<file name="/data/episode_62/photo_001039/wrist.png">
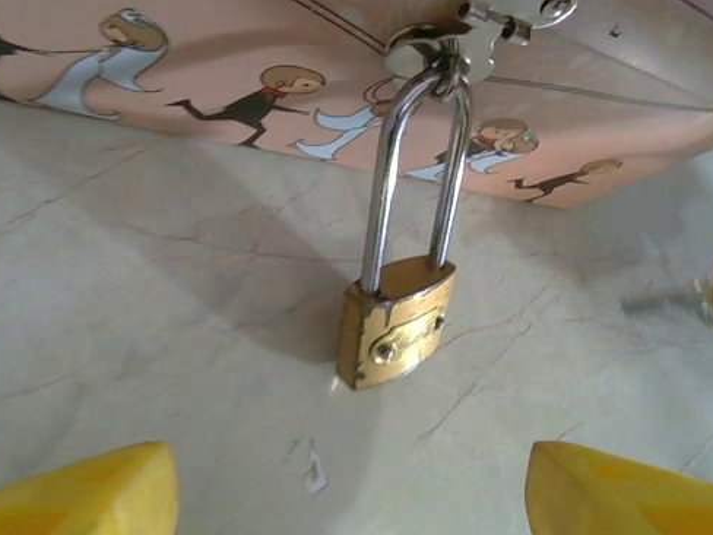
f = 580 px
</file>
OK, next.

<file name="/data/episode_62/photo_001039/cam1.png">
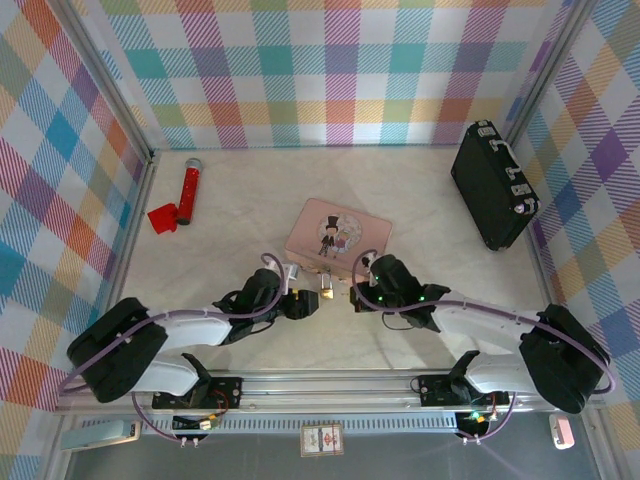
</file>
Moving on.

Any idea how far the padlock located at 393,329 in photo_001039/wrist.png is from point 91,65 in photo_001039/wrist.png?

8.1 cm

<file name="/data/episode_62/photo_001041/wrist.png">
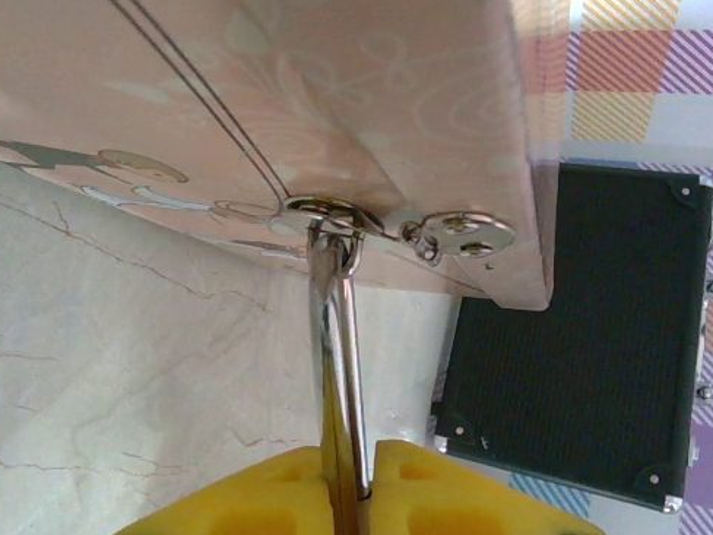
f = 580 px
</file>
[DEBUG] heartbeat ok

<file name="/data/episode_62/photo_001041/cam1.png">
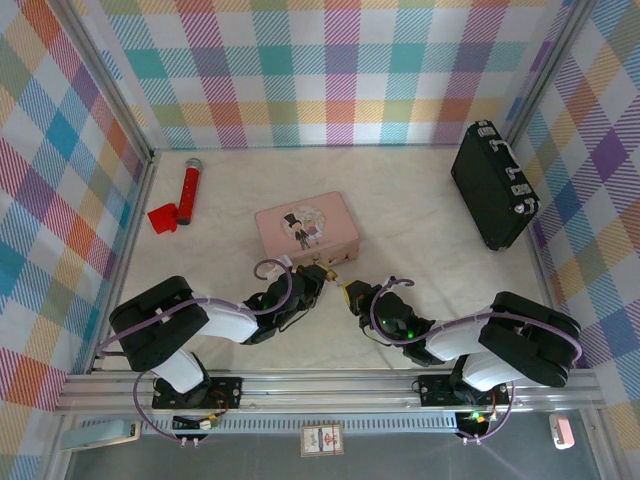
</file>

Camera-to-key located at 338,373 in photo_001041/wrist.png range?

7.4 cm

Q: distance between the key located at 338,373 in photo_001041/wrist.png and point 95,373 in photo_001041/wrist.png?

8.9 cm

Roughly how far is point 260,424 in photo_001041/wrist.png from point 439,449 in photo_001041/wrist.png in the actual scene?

34.7 cm

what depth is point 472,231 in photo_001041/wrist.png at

9.3 cm

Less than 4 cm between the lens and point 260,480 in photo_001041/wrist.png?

no

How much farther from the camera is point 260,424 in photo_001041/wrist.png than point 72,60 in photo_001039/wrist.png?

12.1 cm

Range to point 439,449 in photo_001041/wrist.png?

53.4 cm

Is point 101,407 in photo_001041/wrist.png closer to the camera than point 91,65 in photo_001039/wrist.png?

no

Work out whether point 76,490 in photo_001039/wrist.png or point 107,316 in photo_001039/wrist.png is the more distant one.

point 107,316 in photo_001039/wrist.png

